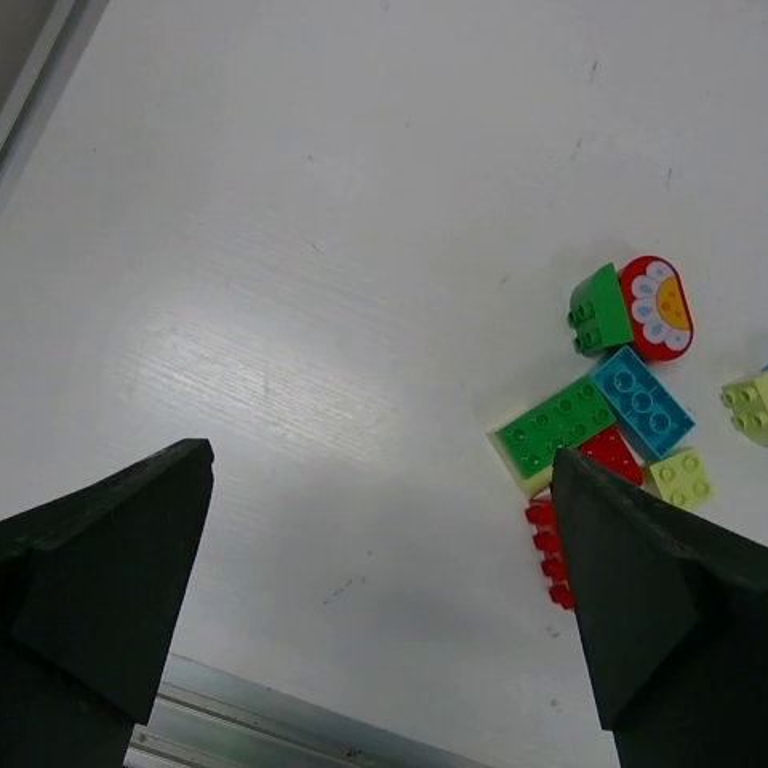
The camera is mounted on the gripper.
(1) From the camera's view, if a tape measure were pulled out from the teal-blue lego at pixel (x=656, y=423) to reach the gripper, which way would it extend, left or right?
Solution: left
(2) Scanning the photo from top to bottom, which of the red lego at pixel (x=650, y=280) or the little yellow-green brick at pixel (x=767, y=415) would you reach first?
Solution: the red lego
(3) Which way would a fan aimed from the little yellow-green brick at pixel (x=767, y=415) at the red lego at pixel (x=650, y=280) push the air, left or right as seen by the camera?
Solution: left
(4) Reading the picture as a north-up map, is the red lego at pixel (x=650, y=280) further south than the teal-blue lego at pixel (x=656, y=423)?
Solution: no
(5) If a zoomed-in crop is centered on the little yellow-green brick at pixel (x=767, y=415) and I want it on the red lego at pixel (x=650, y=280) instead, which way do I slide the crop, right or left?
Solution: left
